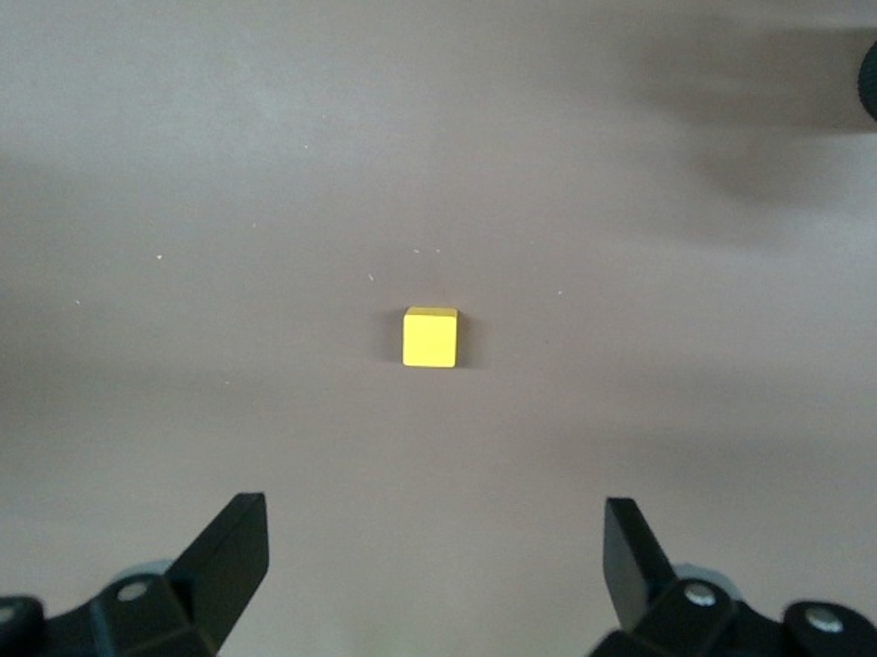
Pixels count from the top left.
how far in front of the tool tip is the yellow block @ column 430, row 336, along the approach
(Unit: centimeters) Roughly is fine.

The yellow block @ column 430, row 336 is 38 cm ahead.

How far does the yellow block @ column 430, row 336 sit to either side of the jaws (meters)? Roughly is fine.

Estimate: 0.03 m left.

